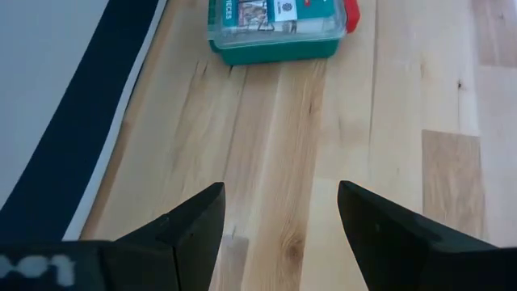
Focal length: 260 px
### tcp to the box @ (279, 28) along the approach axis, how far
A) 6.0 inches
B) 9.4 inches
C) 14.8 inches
A)

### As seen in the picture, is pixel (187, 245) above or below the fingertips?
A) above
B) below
B)

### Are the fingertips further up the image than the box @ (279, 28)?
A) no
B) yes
A)

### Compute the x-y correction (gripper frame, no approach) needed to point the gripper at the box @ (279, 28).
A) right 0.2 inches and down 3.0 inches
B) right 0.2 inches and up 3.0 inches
B)

